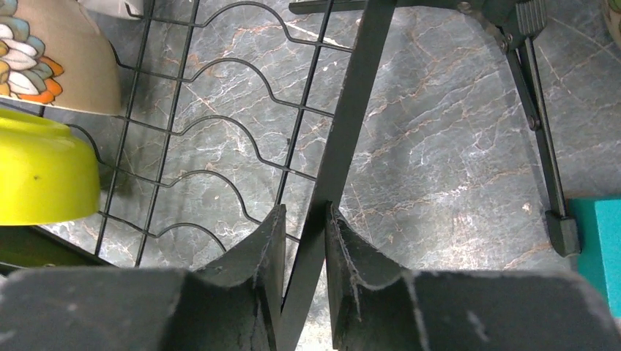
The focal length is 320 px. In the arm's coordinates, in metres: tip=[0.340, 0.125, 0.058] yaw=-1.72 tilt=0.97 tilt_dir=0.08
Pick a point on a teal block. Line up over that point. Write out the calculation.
Teal block: pixel (596, 211)
Spot straight below the gripper: (332, 207)
Offset right in the picture: about 0.123 m
Offset up in the picture: about 0.001 m
Picture right, in the arm's axes = (cos(yaw), sin(yaw)) = (cos(-1.72), sin(-1.72)) = (-0.149, -0.989)
Picture up, in the arm's axes = (-sin(yaw), cos(yaw)) = (0.989, -0.149)
Move = offset right * picture right + offset up * picture up = 0.123 * (-0.149, -0.989) + 0.001 * (0.989, -0.149) = (-0.017, -0.122) m
New position = tip + move = (0.340, 0.125) + (-0.017, -0.122) = (0.323, 0.003) m
Length of the move = sqrt((-0.017)^2 + (-0.122)^2) = 0.123 m
Already lined up (within 0.02 m)? 0.123 >= 0.02, so no
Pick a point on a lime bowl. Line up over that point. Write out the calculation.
Lime bowl: pixel (48, 161)
Spot straight below the gripper: (332, 207)
Offset right in the picture: about -0.150 m
Offset up in the picture: about 0.028 m
Picture right, in the arm's axes = (cos(yaw), sin(yaw)) = (cos(-1.72), sin(-1.72)) = (-0.149, -0.989)
Picture up, in the arm's axes = (-sin(yaw), cos(yaw)) = (0.989, -0.149)
Move = offset right * picture right + offset up * picture up = -0.150 * (-0.149, -0.989) + 0.028 * (0.989, -0.149) = (0.050, 0.144) m
New position = tip + move = (0.340, 0.125) + (0.050, 0.144) = (0.390, 0.269) m
Length of the move = sqrt(0.050^2 + 0.144^2) = 0.152 m
Already lined up (within 0.02 m)? 0.152 >= 0.02, so no
